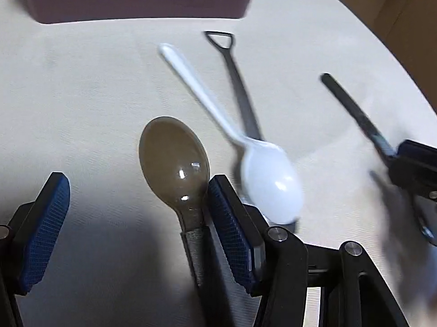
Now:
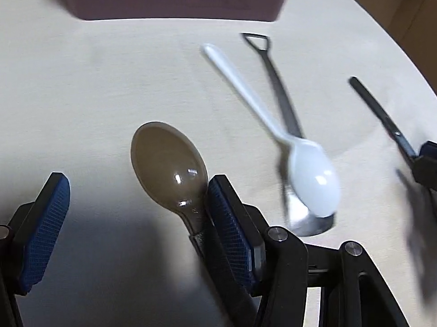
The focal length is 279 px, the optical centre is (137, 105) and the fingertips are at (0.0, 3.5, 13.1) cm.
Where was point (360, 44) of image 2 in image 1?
[336, 40]
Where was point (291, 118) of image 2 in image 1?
[250, 119]
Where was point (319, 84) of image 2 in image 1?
[287, 82]
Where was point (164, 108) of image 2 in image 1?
[116, 110]
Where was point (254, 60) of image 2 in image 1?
[215, 59]
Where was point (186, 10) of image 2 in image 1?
[147, 9]
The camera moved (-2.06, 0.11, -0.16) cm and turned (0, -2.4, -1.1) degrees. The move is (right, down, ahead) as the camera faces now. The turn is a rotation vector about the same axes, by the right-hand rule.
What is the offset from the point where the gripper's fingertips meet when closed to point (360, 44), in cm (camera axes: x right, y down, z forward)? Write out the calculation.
Match in image 1: (336, 40)
Lens distortion: too large to triangulate
Estimated depth ≈ 20.5 cm
Right of the camera ≈ 22.1 cm
Down from the camera ≈ -6.1 cm
From the fingertips = (right, down, depth) - fingertips = (22.1, -6.1, 20.5) - (0.0, 3.5, 13.1) = (22.1, -9.6, 7.4) cm
If I closed now, would that point be between the fingertips? no
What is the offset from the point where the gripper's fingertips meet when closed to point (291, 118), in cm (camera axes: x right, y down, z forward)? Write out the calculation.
Match in image 1: (250, 119)
Lens distortion: too large to triangulate
Estimated depth ≈ 14.8 cm
Right of the camera ≈ 9.2 cm
Down from the camera ≈ 0.8 cm
From the fingertips = (right, down, depth) - fingertips = (9.2, 0.8, 14.8) - (0.0, 3.5, 13.1) = (9.2, -2.7, 1.7) cm
If I closed now, would that point be between the fingertips? no
